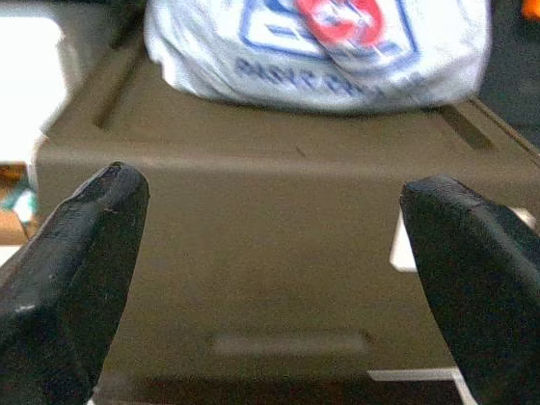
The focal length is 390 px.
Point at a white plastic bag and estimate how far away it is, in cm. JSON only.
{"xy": [316, 26], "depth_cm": 30.3}
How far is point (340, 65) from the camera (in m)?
0.310
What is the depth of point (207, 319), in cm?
30.2
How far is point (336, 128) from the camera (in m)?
0.344
